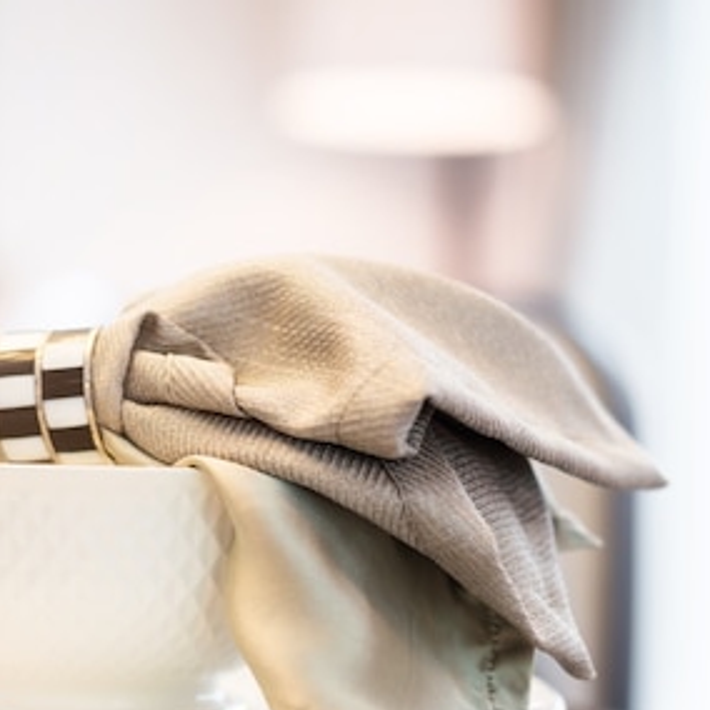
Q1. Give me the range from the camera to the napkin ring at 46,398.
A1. 73.7 centimetres

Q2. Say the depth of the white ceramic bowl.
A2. 73.2 centimetres

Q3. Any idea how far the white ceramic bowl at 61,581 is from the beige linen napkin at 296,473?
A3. 7.8 centimetres

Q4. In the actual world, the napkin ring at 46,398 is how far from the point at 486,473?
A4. 12.9 centimetres

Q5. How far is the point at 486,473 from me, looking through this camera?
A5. 74.9 centimetres

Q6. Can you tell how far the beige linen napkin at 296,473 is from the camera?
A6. 70.9 centimetres

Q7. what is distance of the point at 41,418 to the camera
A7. 73.9 centimetres

